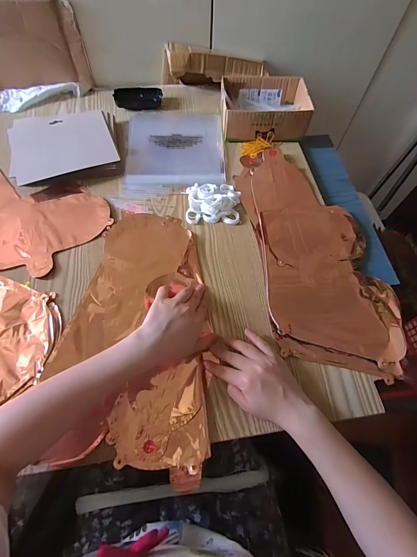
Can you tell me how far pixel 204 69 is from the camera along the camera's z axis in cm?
69.5

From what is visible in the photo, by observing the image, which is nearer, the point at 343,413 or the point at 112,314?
the point at 343,413

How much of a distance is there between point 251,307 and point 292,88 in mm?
539

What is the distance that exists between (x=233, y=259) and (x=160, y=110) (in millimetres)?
445

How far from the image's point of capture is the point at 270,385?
1.228 ft

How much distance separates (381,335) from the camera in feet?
1.523

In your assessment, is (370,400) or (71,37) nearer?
(370,400)

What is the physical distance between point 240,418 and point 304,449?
0.087 metres

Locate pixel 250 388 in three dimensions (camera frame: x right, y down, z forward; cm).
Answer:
(5.5, 14.3, 37.7)

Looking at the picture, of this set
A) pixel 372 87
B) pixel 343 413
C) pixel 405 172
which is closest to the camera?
pixel 343 413

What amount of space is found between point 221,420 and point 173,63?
2.453 ft

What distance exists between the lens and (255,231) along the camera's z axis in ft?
1.781

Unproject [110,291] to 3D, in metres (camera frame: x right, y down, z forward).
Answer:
(-0.162, 0.021, 0.479)

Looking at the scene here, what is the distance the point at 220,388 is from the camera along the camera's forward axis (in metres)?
0.415

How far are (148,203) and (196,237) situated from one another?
0.125 meters

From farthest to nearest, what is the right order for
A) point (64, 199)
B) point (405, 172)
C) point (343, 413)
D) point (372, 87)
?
point (405, 172)
point (372, 87)
point (64, 199)
point (343, 413)

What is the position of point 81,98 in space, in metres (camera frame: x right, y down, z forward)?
(-0.312, -0.441, 0.710)

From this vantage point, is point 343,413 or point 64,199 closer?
point 343,413

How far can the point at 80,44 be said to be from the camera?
2.146ft

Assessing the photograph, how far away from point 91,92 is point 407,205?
54.37 inches

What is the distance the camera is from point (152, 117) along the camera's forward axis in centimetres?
69.0

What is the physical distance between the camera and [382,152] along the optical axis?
3.452 feet

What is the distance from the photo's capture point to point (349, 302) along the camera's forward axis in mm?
489
